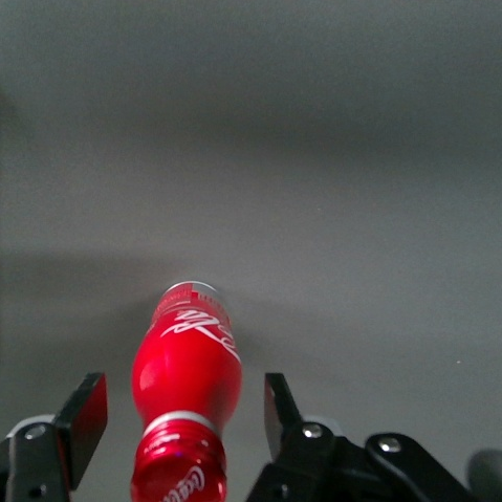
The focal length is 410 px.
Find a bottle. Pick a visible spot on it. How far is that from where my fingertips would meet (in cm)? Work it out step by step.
Where the fingertips would meet: pixel (179, 389), depth ≈ 15.5 cm
Bottle: pixel (187, 368), depth ≈ 14.8 cm
Forward = object depth - fingertip depth = 14.8 - 15.5 = -0.7 cm
Right of the fingertips ≈ 0.3 cm
Down from the fingertips ≈ -1.0 cm
Distance = √(forward² + right² + down²) = √((-0.7)² + 0.3² + (-1.0)²) = 1.3 cm
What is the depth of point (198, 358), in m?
0.154
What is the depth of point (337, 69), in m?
0.278
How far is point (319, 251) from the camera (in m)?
0.290
